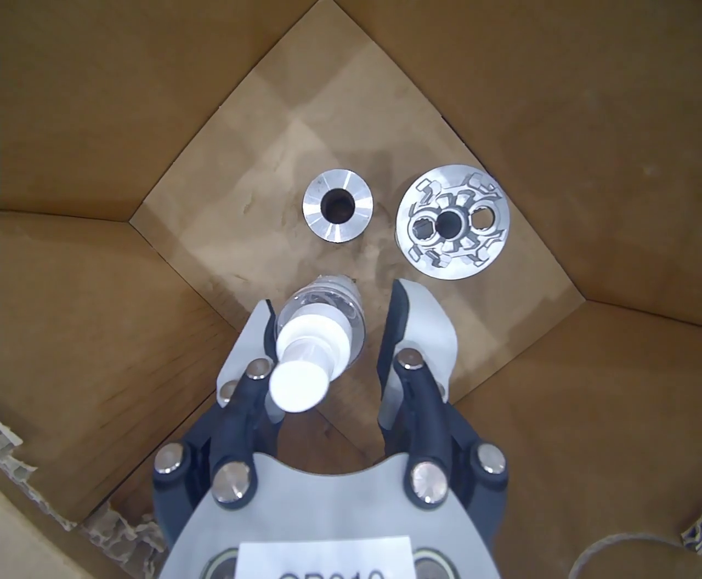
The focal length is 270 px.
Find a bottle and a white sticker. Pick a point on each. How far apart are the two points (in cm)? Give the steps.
Bottle: at (320, 326), depth ~ 8.4 cm
White sticker: at (386, 557), depth ~ 4.5 cm
Difference across the image ~ 3.8 cm
Depth difference = 8.4 - 4.5 = 3.9 cm
Total distance = sqrt(difference across the image**2 + depth difference**2) = sqrt(3.8**2 + 3.9**2) = 5.4 cm
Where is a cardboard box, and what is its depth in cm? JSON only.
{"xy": [166, 137], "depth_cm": 16.5}
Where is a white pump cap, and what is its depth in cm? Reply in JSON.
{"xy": [313, 346], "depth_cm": 7.7}
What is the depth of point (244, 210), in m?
0.190
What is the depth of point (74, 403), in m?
0.093
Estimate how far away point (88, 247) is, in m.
0.150
